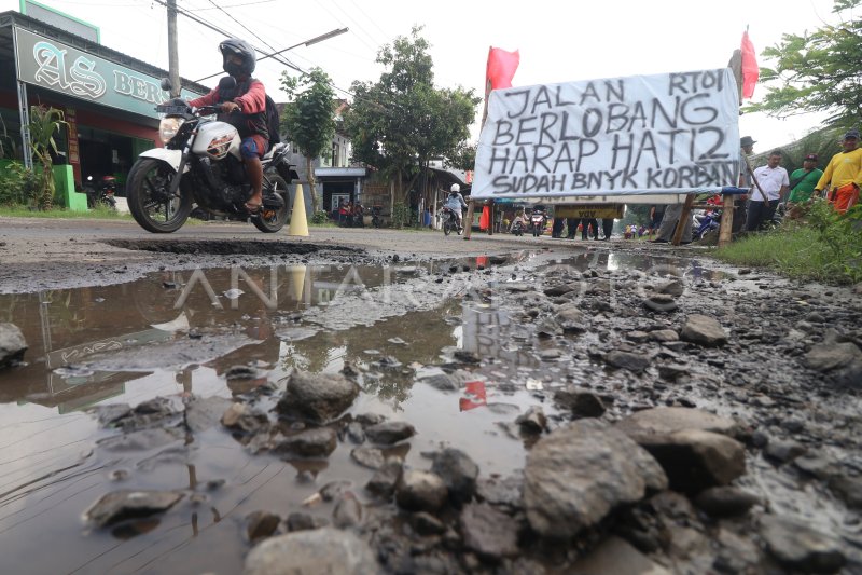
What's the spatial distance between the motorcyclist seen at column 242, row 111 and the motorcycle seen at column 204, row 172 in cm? 61 centimetres.
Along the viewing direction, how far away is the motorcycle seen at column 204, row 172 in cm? 454 centimetres.
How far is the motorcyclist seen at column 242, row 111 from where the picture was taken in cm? 461 centimetres.
